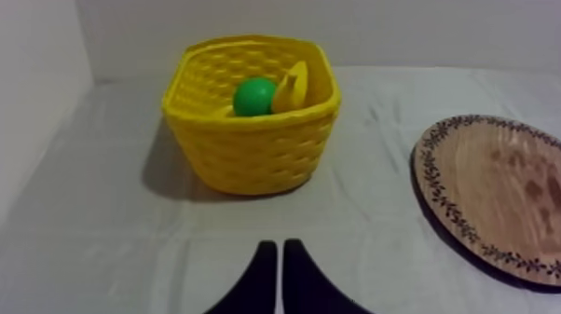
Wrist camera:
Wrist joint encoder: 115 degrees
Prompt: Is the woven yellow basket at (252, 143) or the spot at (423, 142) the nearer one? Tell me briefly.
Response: The woven yellow basket at (252, 143).

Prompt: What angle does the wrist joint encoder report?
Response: 115 degrees

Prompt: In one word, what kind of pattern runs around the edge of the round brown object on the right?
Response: Leafy

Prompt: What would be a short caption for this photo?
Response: Yellow basket beside a round brown plate

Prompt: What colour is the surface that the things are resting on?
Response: White or pale grey

